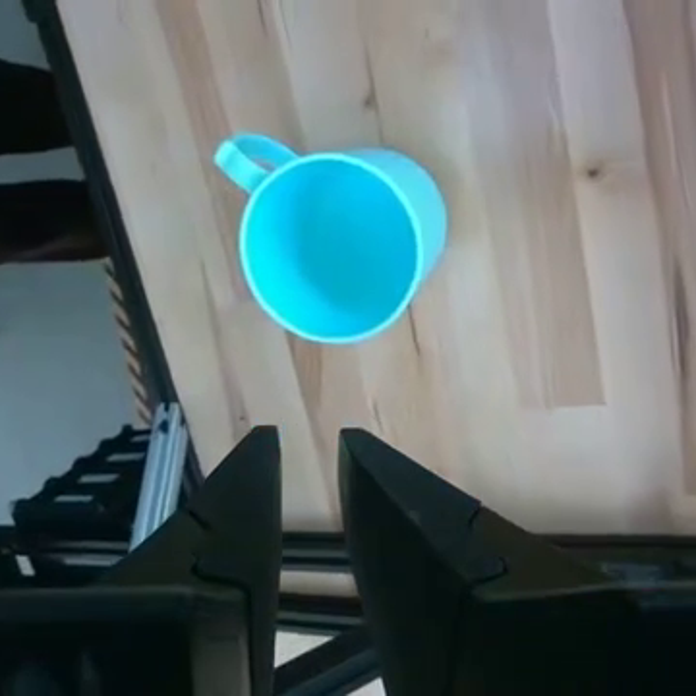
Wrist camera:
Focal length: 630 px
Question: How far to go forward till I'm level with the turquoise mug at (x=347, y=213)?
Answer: About 26.5cm, forward only.

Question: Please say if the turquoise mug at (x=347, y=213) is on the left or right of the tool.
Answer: I'm going with right.

